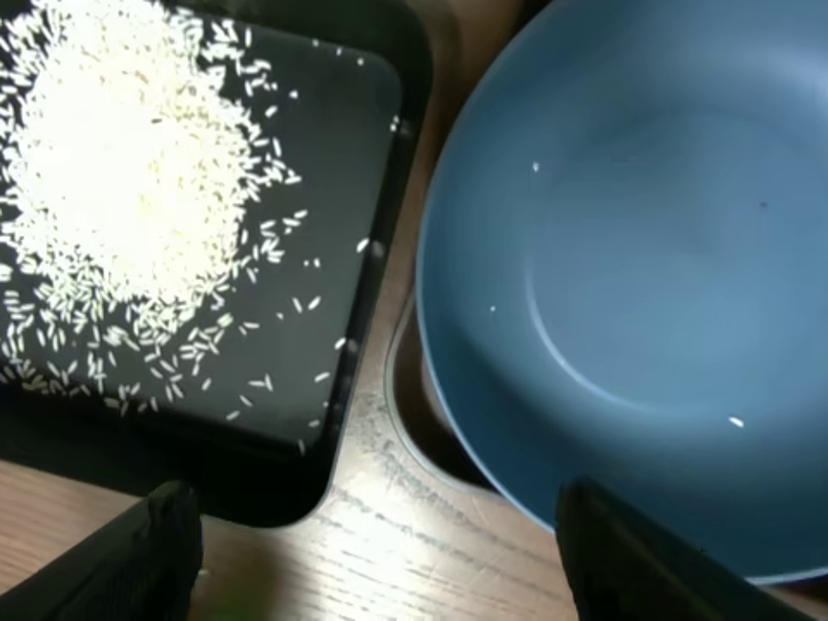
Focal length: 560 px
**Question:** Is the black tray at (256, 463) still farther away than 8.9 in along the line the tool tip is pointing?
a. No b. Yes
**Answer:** a

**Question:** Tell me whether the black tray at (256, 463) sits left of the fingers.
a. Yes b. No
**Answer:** a

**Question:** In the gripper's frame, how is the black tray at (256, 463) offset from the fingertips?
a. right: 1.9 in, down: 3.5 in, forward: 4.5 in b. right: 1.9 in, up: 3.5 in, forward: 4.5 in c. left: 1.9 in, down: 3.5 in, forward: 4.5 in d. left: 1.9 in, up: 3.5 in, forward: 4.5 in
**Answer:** c

